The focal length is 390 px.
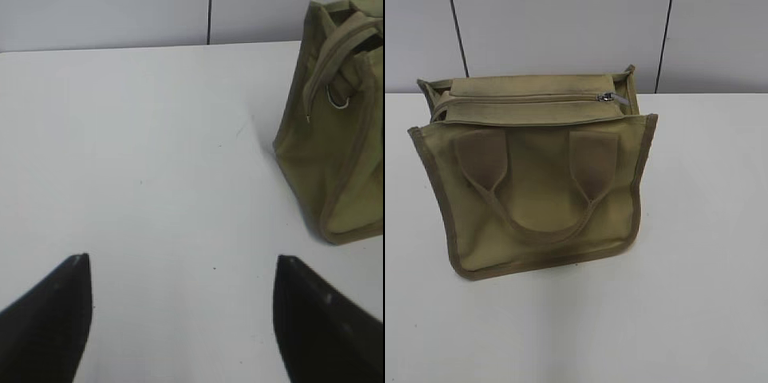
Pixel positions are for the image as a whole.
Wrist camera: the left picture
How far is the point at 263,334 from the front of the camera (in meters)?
0.36

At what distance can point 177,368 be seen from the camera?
1.110 feet

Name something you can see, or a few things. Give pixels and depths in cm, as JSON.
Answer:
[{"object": "bag", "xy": [366, 136], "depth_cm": 33.5}]

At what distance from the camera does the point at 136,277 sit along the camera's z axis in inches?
15.42

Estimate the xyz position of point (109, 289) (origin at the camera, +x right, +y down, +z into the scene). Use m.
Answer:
(-0.081, 0.095, 0.383)

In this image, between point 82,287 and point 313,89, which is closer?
point 82,287

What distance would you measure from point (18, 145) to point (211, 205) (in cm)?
27.3

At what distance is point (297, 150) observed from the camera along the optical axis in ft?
1.51

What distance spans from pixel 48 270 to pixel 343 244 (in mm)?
303

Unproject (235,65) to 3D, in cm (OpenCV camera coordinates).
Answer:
(7.2, -20.5, 63.6)

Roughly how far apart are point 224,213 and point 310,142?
0.405 ft

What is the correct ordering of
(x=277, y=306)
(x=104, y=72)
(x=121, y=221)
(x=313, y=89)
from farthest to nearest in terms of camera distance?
(x=104, y=72), (x=121, y=221), (x=313, y=89), (x=277, y=306)

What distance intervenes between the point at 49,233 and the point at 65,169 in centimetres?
9.7

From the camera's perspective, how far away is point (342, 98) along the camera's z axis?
1.172 feet

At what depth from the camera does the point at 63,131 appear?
53.3 cm

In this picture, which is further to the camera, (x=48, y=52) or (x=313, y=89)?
(x=48, y=52)

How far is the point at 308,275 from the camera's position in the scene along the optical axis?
4.10 inches

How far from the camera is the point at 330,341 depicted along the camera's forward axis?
0.08 metres
